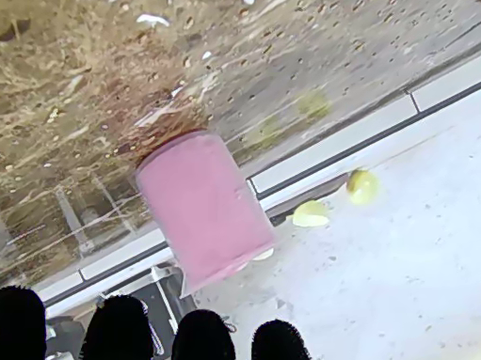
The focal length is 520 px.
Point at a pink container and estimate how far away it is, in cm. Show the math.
Position in the image: (194, 189)
Opposite edges: (159, 226), (247, 186)
Size in pixels = √((247 - 159)² + (226 - 186)²) = 97 px
True size ≈ 5.5 cm
Distance = focal length × true size / size in pixels = 520 × 5.5 / 97 = 29.5 cm
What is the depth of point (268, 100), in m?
0.317
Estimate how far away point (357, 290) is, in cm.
66.0
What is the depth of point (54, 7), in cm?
13.4
